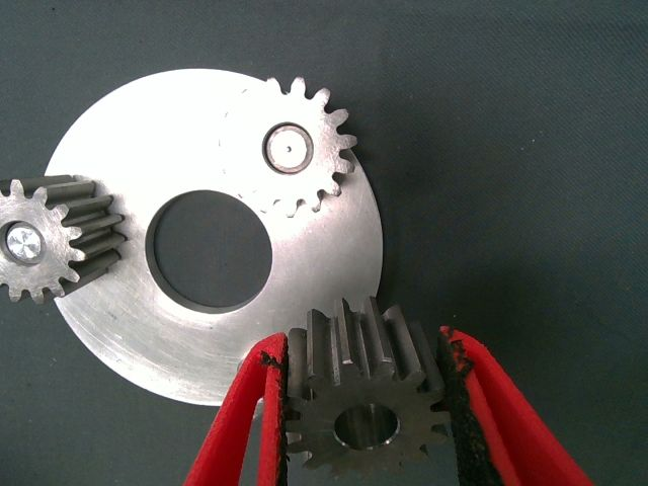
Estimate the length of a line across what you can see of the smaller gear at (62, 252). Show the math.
Actual size ≈ 4.3 cm
Opposite edges: (62, 176), (62, 296)
Apparent size = 296 - 176 = 120 px
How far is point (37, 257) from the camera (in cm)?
12.8
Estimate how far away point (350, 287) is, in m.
0.155
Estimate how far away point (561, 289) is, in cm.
16.2
